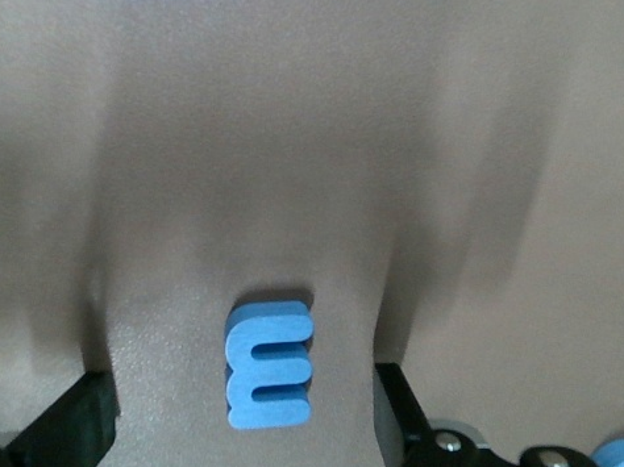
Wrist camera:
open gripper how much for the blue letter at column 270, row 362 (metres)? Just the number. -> 0.023
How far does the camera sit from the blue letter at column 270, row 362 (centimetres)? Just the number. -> 13.8
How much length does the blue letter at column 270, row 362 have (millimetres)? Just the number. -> 37
